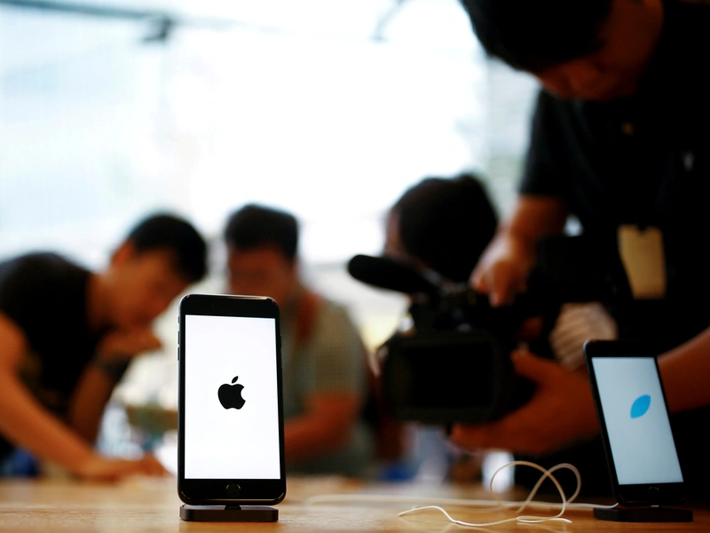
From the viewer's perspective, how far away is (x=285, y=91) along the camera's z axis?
2499 millimetres

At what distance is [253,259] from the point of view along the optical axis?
5.32ft

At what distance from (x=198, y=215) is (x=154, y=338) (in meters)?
0.92

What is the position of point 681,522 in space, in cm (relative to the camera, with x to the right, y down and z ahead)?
(26, 20, 58)

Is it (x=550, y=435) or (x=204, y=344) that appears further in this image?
(x=550, y=435)

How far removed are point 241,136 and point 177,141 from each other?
0.23 meters

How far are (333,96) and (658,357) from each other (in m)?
1.94

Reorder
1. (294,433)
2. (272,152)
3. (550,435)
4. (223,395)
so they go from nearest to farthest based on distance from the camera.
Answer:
(223,395) → (550,435) → (294,433) → (272,152)

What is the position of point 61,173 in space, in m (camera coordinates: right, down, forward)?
(-1.01, -0.32, 2.52)

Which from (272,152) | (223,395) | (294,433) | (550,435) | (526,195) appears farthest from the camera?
(272,152)

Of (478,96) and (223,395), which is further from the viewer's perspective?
(478,96)

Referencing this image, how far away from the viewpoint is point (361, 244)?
248 centimetres

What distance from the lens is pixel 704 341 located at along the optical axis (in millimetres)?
663

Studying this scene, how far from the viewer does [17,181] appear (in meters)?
2.53

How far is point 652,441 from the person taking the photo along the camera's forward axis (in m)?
0.61

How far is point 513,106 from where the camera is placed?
2636mm

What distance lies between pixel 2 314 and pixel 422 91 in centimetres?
155

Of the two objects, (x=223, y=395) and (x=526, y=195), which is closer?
(x=223, y=395)

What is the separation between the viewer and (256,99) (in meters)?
2.51

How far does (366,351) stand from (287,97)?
41.9 inches

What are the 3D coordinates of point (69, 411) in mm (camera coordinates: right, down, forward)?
(-635, 323, 1630)

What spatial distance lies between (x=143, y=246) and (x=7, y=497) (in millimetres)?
822

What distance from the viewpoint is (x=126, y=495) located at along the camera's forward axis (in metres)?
0.98
